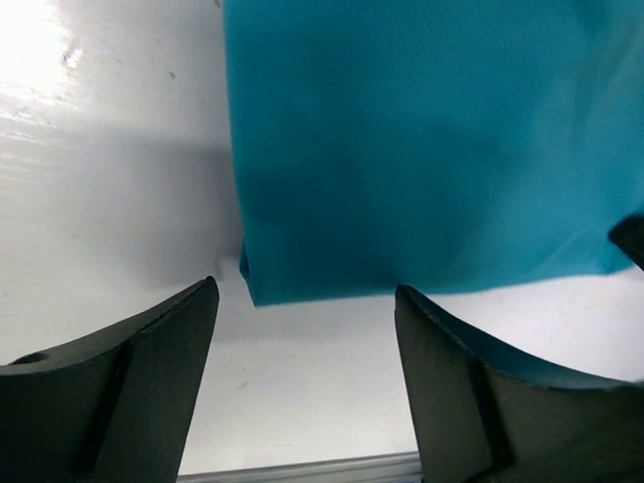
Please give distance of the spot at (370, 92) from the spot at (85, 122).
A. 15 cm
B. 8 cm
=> B
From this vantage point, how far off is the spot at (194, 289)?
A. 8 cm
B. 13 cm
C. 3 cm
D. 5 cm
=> B
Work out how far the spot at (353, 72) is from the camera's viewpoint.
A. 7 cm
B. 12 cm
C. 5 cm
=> B
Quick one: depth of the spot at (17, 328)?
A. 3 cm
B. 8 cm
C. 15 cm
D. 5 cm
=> C
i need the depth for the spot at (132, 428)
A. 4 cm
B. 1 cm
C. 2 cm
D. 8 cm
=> D
